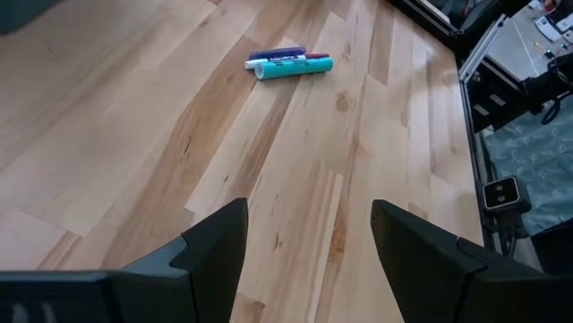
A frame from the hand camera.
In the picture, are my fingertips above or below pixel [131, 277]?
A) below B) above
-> B)
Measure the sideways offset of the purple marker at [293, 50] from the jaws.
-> Left by 5 mm
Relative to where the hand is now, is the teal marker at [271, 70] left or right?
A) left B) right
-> A)
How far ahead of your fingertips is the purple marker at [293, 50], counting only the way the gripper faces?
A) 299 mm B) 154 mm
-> A)
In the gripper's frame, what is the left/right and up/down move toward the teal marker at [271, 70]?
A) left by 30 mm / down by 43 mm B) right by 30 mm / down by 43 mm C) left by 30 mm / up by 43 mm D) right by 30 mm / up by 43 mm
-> C)
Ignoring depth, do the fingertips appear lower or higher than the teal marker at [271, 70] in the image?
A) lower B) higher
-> A)
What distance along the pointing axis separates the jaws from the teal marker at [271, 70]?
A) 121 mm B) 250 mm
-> B)
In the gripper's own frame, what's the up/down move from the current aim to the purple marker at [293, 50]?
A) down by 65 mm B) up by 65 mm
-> B)
